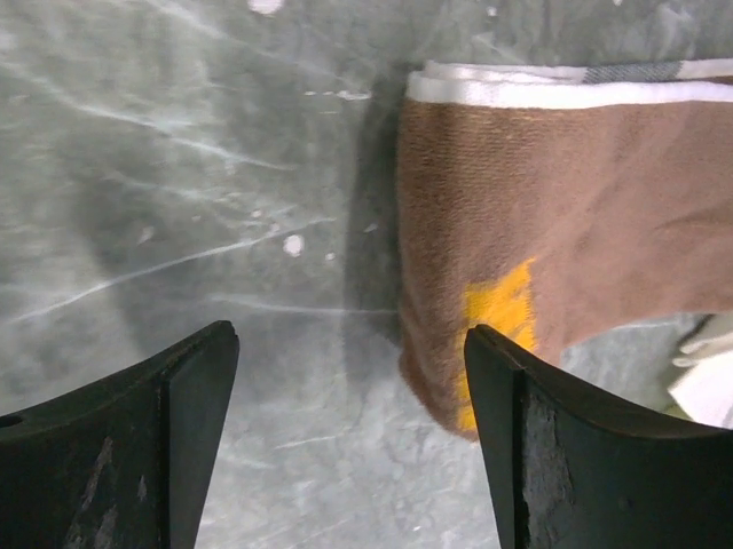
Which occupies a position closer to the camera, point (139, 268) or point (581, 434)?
point (581, 434)

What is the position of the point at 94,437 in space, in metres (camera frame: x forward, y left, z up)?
(0.072, 0.040, -0.024)

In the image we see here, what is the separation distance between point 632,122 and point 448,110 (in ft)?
0.242

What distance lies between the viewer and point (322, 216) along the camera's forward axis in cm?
16.7

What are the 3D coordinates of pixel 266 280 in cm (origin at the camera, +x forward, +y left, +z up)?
(17.1, 3.4, -0.2)

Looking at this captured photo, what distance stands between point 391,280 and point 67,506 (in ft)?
0.474

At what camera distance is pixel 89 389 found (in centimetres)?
9.2

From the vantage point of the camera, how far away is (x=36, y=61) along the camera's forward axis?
0.110 m

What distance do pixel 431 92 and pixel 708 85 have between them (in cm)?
11.8

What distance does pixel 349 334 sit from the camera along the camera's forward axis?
20.5 centimetres

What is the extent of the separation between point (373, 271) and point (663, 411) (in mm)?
382

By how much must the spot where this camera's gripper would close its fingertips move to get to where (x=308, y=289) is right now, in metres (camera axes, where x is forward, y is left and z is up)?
(0.033, 0.016, 0.012)

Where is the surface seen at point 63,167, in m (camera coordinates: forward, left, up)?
(0.124, 0.076, 0.027)

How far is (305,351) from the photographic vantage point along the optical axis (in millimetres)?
199

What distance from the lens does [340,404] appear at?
0.229 m

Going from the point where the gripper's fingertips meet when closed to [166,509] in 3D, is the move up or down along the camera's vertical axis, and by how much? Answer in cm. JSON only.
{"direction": "down", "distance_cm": 2.8}

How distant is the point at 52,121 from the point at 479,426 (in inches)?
5.04

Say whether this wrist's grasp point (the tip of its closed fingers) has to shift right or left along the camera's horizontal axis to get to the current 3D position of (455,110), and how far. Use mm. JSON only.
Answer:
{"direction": "right", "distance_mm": 29}

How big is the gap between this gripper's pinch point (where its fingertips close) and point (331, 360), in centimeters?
6.3

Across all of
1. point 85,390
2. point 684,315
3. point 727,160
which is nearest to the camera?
point 85,390

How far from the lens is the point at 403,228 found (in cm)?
16.1

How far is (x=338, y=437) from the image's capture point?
24.3 centimetres

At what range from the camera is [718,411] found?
0.389 meters

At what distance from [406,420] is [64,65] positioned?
214 millimetres

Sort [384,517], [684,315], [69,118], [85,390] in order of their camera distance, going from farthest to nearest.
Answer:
[684,315], [384,517], [69,118], [85,390]

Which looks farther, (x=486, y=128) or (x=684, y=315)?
(x=684, y=315)

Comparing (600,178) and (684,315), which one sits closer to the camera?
(600,178)
